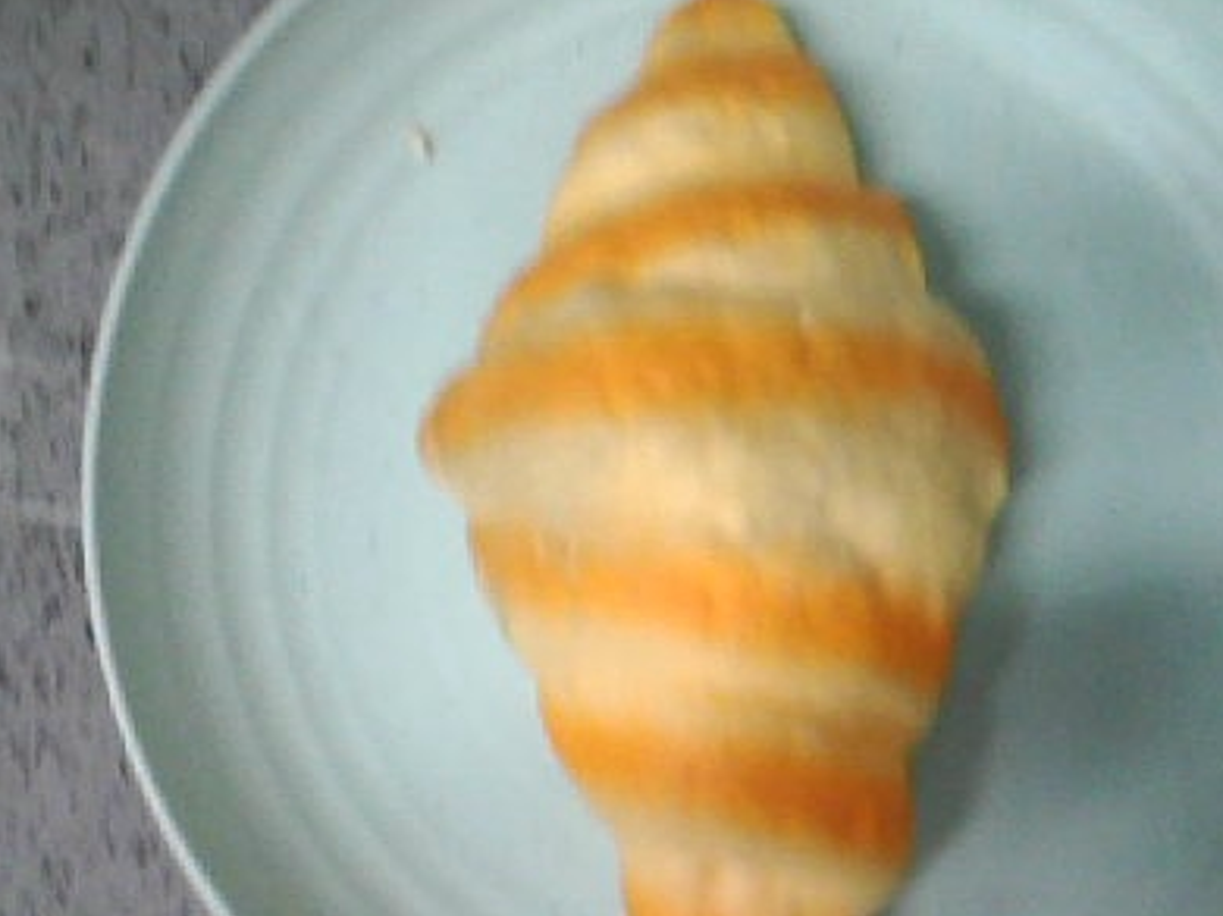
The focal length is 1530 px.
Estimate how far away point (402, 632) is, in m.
0.248
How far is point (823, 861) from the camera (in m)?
0.214
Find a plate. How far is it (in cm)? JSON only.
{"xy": [1171, 224], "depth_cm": 24.4}
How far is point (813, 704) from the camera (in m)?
0.208
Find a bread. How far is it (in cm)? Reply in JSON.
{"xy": [716, 443], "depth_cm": 19.9}
